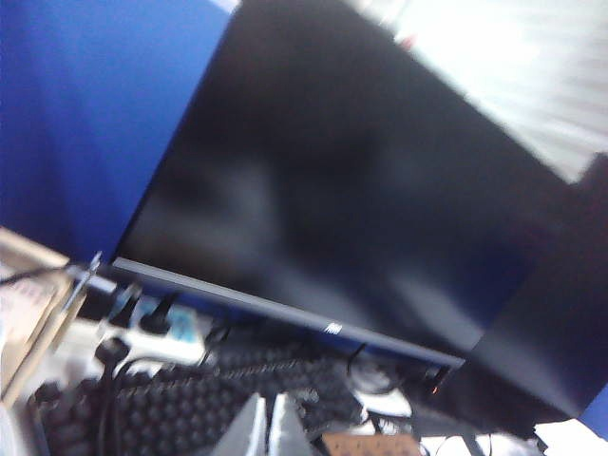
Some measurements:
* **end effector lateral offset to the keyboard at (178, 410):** 5 inches left
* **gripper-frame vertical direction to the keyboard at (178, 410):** down
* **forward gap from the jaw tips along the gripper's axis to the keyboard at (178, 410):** 10 inches
